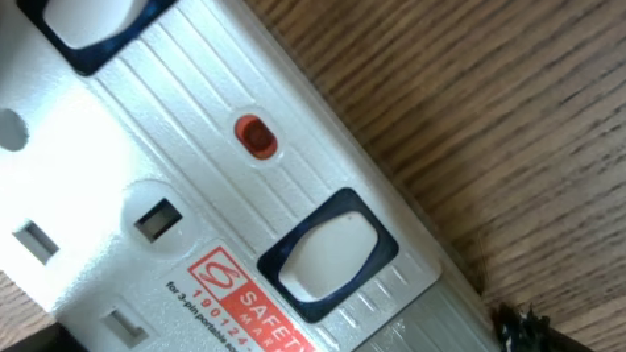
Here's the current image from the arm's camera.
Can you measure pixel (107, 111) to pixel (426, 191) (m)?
0.061 meters
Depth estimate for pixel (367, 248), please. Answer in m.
0.073 meters
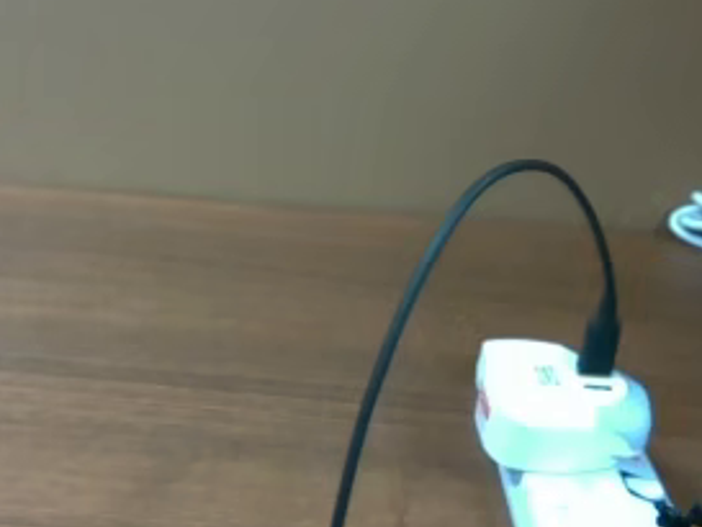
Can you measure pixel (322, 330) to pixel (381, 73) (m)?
0.208 meters
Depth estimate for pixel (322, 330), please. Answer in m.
0.479 meters
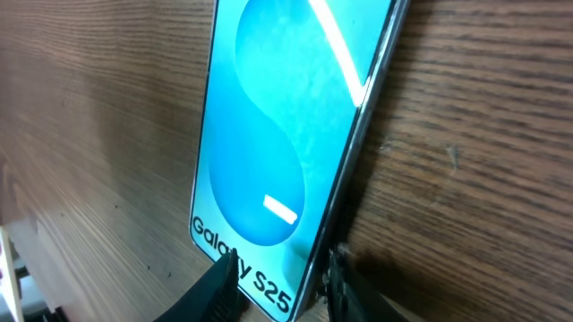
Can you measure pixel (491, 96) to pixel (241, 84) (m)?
0.075 meters
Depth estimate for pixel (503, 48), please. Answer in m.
0.065 meters
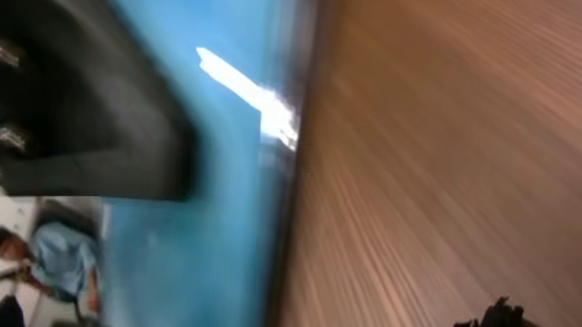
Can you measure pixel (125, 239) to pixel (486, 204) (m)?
0.213 meters
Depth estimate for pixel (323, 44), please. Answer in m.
0.485 meters
